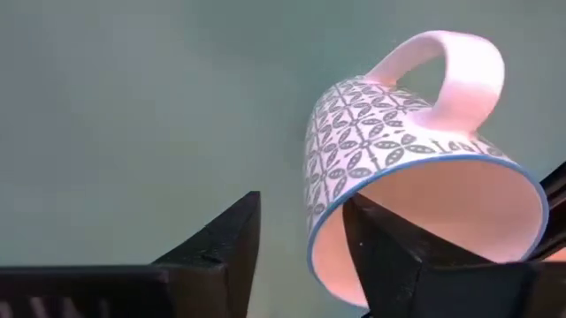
On which side of the handle located at <472, 85>, left or right as the camera sees it, should a brace go so it doesn't tip when the gripper pulls it sideways?
Left.
If the gripper must move toward the handle located at <472, 85>, should it shift left or right in this view?
Right.
